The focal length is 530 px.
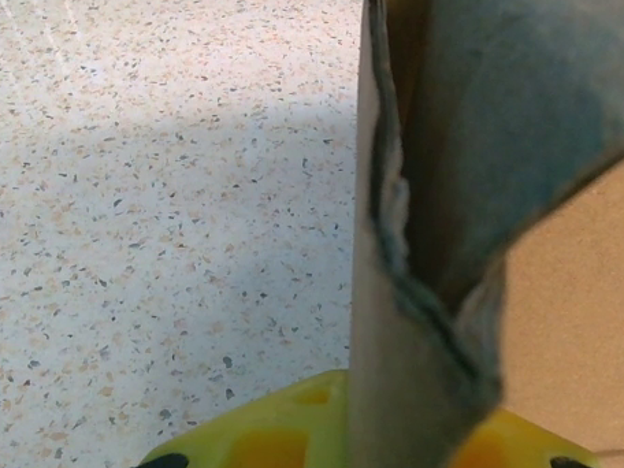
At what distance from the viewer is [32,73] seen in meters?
0.290

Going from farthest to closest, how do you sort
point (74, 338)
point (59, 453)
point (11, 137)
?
point (11, 137) → point (74, 338) → point (59, 453)

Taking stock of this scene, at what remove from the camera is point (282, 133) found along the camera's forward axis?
0.885 ft

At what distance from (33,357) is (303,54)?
206 millimetres

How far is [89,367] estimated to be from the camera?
20.1cm

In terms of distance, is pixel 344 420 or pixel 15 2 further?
pixel 15 2

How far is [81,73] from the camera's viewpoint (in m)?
0.292

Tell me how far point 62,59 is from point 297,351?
0.699 ft

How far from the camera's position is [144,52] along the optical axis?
303 mm

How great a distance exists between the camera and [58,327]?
0.209 meters

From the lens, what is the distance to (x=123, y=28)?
316 millimetres

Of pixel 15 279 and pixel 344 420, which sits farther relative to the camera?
pixel 15 279

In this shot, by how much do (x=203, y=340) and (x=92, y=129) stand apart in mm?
128

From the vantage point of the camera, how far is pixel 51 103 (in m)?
0.278

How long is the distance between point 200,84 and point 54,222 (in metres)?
0.105

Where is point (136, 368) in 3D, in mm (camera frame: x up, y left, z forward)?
(-48, 63, 201)

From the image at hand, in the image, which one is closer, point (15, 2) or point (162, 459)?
point (162, 459)

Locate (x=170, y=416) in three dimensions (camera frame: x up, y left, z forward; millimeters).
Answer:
(-62, 48, 191)

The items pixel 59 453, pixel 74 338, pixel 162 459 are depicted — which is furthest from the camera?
pixel 74 338

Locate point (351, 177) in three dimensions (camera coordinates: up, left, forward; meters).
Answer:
(0.027, -0.019, 0.254)

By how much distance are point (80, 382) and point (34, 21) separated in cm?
22.7

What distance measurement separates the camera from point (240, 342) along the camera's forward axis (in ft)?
0.678

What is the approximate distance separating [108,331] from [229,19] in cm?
20.5
